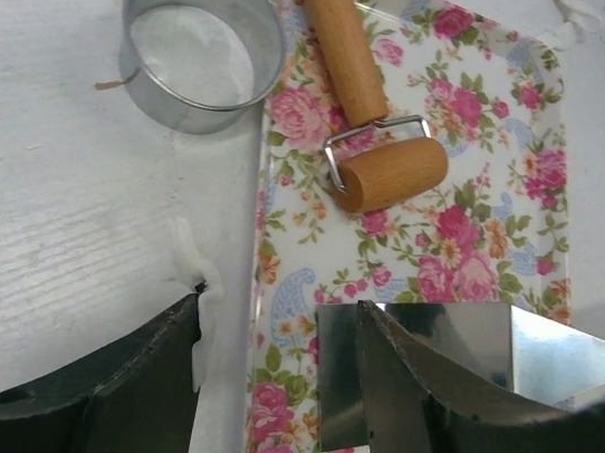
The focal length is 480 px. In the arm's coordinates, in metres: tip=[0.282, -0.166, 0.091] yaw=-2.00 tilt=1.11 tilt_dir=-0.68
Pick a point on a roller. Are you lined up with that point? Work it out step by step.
Roller: at (399, 169)
Where the gripper would land if lowered straight down: (208, 314)
Gap right in the image: about 0.083 m
Gap up in the image: about 0.072 m
Image right, in the arm's axes = (cos(yaw), sin(yaw)) = (cos(-2.00), sin(-2.00)) = (-0.416, -0.909)
Image up, in the arm's axes = (-sin(yaw), cos(yaw)) = (0.909, -0.416)
Move = gap right * image right + gap up * image up = 0.083 * (-0.416, -0.909) + 0.072 * (0.909, -0.416) = (0.031, -0.105) m
Goal = tip + move = (0.282, -0.166) + (0.031, -0.105) = (0.313, -0.271) m
Length of the move = sqrt(0.031^2 + (-0.105)^2) = 0.109 m
Lined up (within 0.02 m)? 0.109 >= 0.02, so no
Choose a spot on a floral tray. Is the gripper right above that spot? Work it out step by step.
Floral tray: at (468, 243)
Where the gripper would land if lowered straight down: (208, 314)
Gap right in the image: about 0.155 m
Gap up in the image: about 0.047 m
Image right, in the arm's axes = (cos(yaw), sin(yaw)) = (cos(-2.00), sin(-2.00)) = (-0.416, -0.909)
Image up, in the arm's axes = (-sin(yaw), cos(yaw)) = (0.909, -0.416)
Move = gap right * image right + gap up * image up = 0.155 * (-0.416, -0.909) + 0.047 * (0.909, -0.416) = (-0.022, -0.160) m
Goal = tip + move = (0.282, -0.166) + (-0.022, -0.160) = (0.260, -0.326) m
Length of the move = sqrt((-0.022)^2 + (-0.160)^2) = 0.162 m
Lined up (within 0.02 m)? 0.162 >= 0.02, so no
